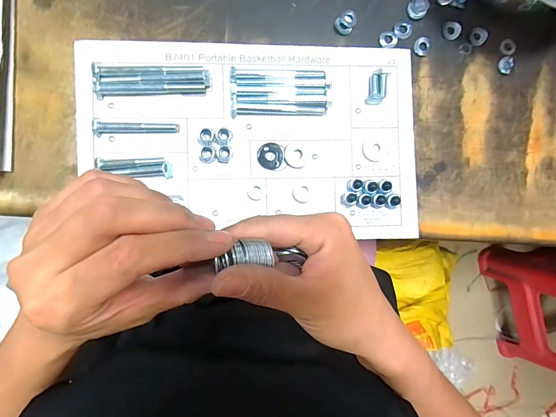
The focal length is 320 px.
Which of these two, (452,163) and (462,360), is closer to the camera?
(452,163)

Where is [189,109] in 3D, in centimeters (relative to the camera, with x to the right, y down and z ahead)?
(-10.0, -11.1, 35.9)

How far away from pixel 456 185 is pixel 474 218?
0.04 m

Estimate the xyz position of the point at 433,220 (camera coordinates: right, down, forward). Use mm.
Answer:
(188, 15, 384)

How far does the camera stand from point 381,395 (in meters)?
0.22

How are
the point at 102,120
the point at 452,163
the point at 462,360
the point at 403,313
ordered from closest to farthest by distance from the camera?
1. the point at 102,120
2. the point at 452,163
3. the point at 403,313
4. the point at 462,360

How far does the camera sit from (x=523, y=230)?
39.0cm

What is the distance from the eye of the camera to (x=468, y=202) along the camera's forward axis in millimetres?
389

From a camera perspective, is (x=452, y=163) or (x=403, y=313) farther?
(x=403, y=313)

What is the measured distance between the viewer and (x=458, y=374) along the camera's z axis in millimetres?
1130

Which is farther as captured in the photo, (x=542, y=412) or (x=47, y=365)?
(x=542, y=412)

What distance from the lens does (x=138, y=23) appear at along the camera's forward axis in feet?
1.17

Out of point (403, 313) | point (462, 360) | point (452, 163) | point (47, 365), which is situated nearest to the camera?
point (47, 365)

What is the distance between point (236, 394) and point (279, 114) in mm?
279

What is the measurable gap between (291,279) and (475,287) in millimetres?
1239

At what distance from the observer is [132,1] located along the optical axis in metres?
0.36

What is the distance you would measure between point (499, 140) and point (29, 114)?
549 millimetres

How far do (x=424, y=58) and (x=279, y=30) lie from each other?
17.8 cm

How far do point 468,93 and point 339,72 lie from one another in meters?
0.16

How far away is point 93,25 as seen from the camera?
0.35m

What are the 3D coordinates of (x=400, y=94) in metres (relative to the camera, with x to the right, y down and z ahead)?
(0.146, -0.136, 0.380)

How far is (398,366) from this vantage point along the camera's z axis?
0.20 metres

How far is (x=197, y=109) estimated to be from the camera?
0.36 m
